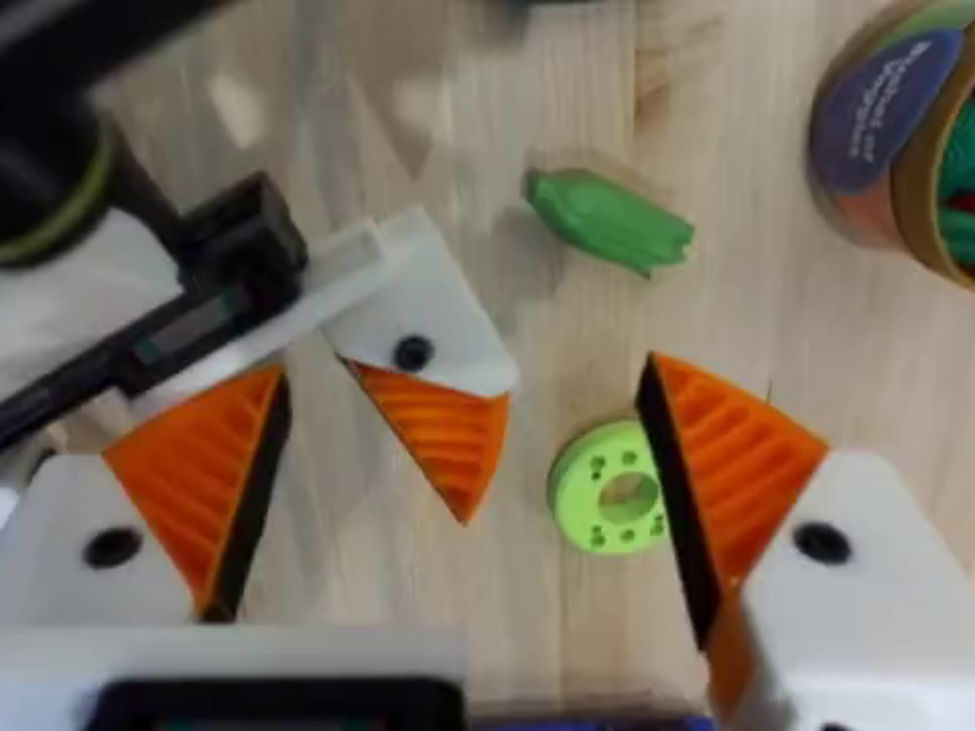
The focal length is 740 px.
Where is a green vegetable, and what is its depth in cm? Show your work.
Location: (606, 220)
Opposite edges: (526, 180), (683, 258)
Size in pixels = √((683 − 526)² + (258 − 180)²) = 175 px
True size ≈ 9.0 cm
Depth = focal length × true size ÷ size in pixels = 740 × 9.0 ÷ 175 = 38.1 cm
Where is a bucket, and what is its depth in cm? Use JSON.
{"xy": [864, 122], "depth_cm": 34.2}
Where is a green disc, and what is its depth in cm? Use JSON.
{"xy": [614, 488], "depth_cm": 46.3}
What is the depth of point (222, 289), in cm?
17.0
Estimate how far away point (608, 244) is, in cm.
36.4
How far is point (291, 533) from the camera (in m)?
0.437
